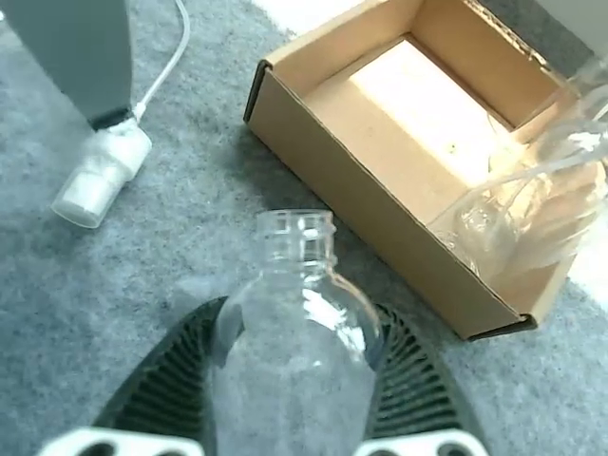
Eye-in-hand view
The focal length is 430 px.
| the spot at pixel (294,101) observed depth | 17.4 centimeters |
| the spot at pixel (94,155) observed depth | 16.3 centimeters |
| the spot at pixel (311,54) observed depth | 19.8 centimeters |
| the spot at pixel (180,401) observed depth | 8.7 centimeters |
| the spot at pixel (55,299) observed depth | 15.2 centimeters |
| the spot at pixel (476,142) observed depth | 26.2 centimeters |
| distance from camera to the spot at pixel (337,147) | 17.2 centimeters |
